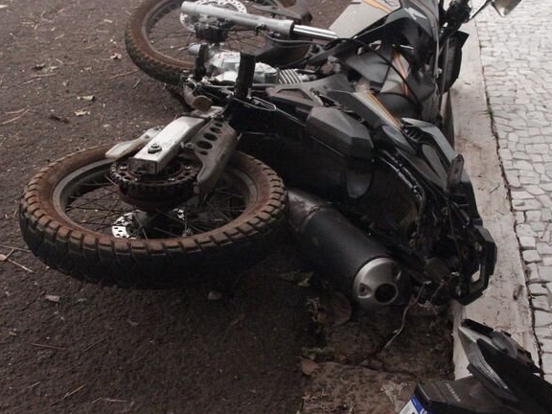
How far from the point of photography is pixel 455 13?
13.4 ft

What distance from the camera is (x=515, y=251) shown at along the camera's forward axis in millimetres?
3195

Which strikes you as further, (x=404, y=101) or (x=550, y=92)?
(x=550, y=92)

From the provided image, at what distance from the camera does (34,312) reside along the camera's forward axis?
9.59ft

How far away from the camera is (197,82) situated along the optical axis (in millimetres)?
3311

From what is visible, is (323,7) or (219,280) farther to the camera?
(323,7)

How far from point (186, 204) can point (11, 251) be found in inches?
37.5

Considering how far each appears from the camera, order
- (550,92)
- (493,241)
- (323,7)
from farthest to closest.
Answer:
(323,7), (550,92), (493,241)

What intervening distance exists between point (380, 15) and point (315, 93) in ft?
2.39

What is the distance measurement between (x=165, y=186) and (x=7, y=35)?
10.4 feet

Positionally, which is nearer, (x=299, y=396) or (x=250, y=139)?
(x=299, y=396)

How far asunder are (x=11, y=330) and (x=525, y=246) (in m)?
2.24

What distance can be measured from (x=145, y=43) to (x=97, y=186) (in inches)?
67.0

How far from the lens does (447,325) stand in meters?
3.07

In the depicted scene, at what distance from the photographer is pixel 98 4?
5806 mm

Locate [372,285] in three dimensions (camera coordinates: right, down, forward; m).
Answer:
(0.37, 0.30, 2.74)

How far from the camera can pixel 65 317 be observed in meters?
2.91

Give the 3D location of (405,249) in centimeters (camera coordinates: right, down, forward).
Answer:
(53, 17, 288)

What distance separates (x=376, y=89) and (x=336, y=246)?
0.92 metres

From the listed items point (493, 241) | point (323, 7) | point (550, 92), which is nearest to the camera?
point (493, 241)

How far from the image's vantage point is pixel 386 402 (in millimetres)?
2720

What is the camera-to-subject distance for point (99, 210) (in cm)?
301

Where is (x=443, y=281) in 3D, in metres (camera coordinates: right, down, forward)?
(0.63, 0.28, 2.69)
